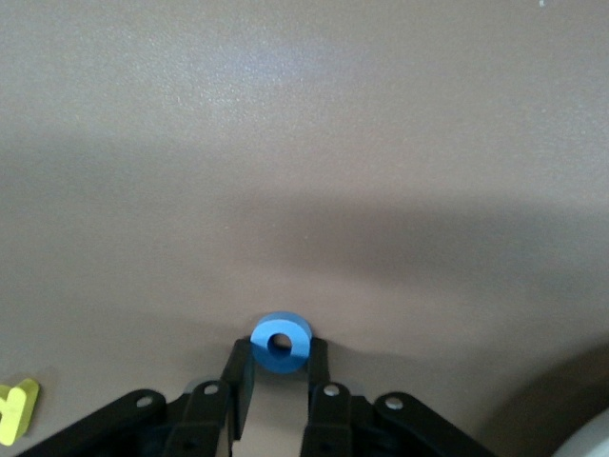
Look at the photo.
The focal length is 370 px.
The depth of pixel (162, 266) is 158 mm.
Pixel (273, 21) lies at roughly 135 mm from the camera.
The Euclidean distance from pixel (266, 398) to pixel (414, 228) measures 100 mm.
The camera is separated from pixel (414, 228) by 144 mm.
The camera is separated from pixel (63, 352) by 172 mm.
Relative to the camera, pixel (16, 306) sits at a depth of 169 mm.
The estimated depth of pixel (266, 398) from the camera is 166 mm.
